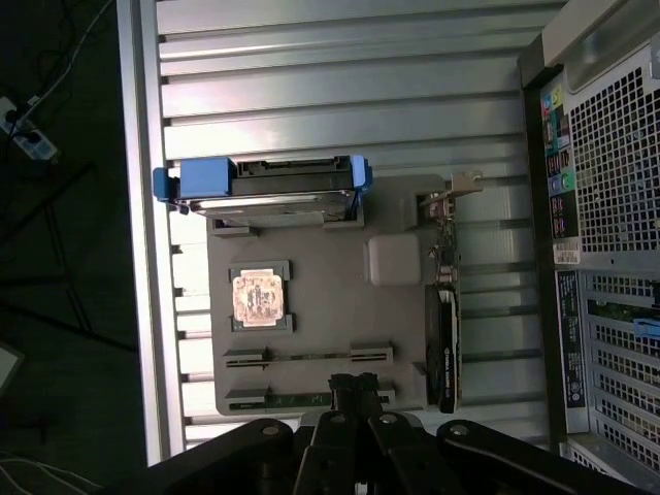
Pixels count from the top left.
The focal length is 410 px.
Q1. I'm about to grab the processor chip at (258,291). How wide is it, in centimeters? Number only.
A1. 4.3

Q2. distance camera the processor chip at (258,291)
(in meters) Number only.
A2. 0.352

